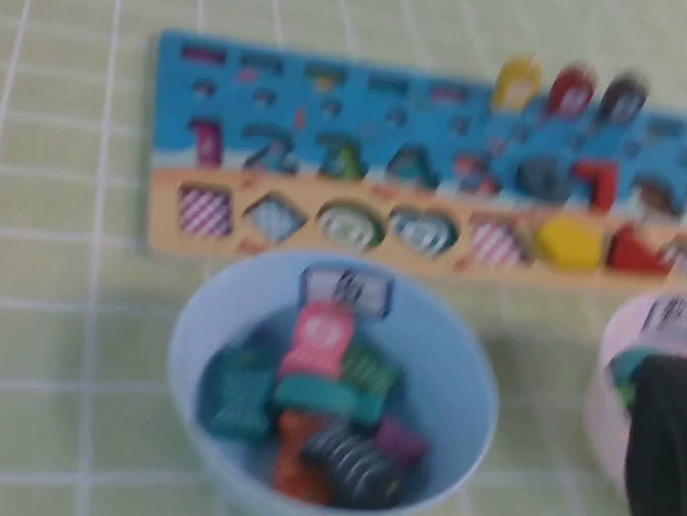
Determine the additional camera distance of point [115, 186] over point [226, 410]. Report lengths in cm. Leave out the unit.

8.4

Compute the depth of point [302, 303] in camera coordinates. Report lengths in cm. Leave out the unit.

36.9

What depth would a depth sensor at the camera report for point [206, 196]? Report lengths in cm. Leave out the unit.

42.3

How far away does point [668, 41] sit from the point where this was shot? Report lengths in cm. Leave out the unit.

67.4

